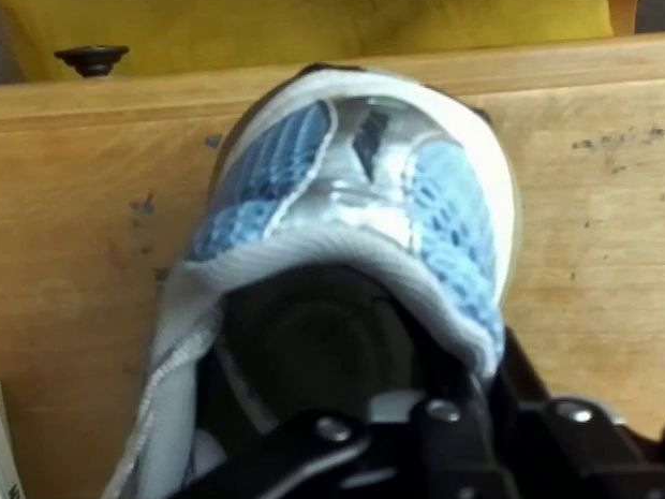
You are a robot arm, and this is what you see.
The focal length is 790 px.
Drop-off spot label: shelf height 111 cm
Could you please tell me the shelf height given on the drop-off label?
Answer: The shelf height given is 111 cm.
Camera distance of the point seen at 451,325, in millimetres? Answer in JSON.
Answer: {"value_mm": 139}
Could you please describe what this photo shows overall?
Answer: A blue, white and silver athletic shoe is seen from above, resting on a worn wooden surface with dark scuff marks. Black mechanical parts with shiny screws, likely the gripper's, reach in from the bottom edge. Something yellow fills the background at the top, near a small dark knob.
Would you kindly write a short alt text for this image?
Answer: A sports shoe on a scuffed wooden surface, viewed from above with a black gripper in the foreground.
